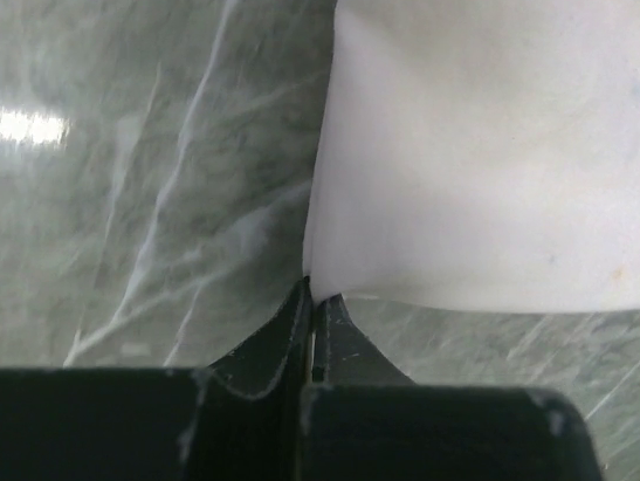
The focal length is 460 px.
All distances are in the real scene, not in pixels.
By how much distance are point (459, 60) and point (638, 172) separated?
93 millimetres

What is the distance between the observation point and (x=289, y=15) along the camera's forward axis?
11.5cm

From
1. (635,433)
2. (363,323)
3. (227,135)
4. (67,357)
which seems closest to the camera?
(227,135)

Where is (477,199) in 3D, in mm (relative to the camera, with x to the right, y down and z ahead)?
(54, -14, 155)

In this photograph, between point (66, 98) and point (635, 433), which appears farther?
point (635, 433)

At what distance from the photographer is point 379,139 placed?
13.7 cm

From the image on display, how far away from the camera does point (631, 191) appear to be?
0.172 meters

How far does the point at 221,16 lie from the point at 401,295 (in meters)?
0.110

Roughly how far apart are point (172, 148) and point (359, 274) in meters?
0.072

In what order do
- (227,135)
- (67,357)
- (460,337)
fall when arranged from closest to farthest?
(227,135), (67,357), (460,337)

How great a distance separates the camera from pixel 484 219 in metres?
0.160

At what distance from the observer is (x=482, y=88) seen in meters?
0.136

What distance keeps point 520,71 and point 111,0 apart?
112 mm

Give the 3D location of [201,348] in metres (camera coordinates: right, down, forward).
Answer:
(-0.041, 0.037, 0.160)

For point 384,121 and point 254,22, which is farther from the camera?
point 384,121

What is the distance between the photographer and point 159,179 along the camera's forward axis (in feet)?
0.416

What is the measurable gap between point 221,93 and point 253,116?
0.010m

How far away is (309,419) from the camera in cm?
3.2

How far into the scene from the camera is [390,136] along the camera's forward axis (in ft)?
0.451

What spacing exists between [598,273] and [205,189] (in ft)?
0.540

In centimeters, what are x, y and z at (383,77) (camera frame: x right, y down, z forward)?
(1.8, -4.6, 12.8)

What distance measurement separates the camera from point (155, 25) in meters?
0.108
